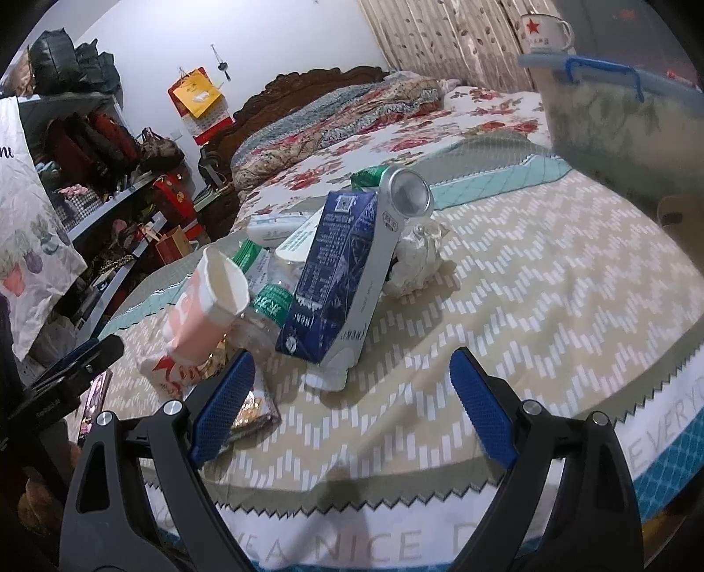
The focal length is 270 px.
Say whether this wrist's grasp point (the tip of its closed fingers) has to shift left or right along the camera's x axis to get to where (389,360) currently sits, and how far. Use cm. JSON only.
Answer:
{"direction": "right", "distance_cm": 2.6}

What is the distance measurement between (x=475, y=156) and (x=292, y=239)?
389 mm

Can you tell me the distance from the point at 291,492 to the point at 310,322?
0.12 m

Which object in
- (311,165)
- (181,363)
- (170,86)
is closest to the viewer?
(181,363)

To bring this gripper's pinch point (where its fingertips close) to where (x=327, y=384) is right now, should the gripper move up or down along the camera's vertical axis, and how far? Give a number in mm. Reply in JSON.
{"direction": "down", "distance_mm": 30}

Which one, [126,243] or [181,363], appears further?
[126,243]

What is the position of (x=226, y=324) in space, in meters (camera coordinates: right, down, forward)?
(-0.087, 0.029, 0.172)

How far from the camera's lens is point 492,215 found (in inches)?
10.83

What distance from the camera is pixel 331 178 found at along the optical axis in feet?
2.79

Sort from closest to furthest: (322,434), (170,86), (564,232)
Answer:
(322,434) → (564,232) → (170,86)

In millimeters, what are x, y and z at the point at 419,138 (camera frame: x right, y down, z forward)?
(246, -531, 875)

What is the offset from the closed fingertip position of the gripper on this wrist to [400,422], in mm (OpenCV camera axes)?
(28, 47, 17)

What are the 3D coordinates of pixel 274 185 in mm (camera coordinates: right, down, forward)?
(-352, -446, 1146)

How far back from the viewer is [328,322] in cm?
16.4

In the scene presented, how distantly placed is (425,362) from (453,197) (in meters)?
0.25

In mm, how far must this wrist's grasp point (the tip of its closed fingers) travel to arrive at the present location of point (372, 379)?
63

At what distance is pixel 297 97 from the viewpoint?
6.125 ft

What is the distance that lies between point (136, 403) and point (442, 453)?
355 mm

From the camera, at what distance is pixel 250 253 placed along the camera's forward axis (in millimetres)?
266

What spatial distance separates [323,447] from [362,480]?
0.04m

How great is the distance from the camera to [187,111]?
1670mm

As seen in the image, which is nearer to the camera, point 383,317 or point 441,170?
point 383,317

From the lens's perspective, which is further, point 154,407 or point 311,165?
point 311,165

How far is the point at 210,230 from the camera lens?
1897 millimetres

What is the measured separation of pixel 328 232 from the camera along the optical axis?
178 mm

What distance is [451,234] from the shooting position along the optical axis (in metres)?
0.27

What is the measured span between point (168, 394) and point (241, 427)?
0.10m
